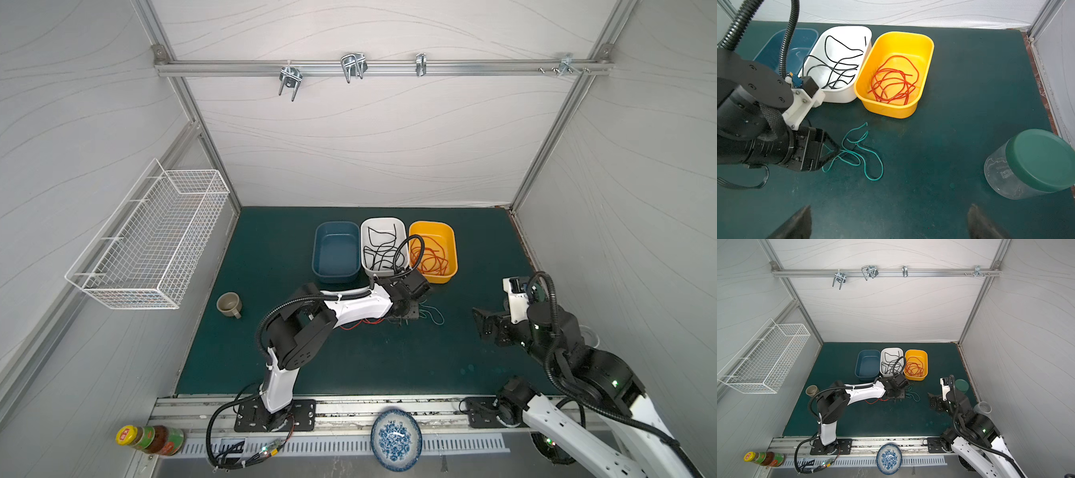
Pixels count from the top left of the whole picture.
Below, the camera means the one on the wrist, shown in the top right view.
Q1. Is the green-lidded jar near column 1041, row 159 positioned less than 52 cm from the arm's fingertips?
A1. Yes

